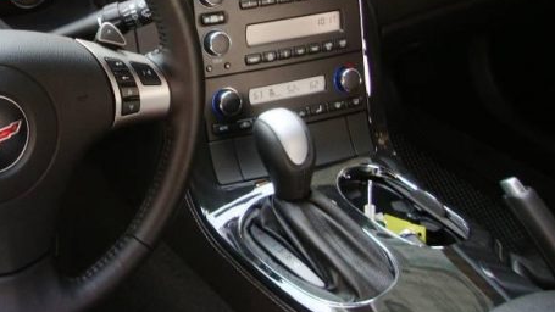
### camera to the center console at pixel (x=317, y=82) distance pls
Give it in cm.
139

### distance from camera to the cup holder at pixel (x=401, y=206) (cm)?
132

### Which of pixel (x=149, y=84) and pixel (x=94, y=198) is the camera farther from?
pixel (x=94, y=198)

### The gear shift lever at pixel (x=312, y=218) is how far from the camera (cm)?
127

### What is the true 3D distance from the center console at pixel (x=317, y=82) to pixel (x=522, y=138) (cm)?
47

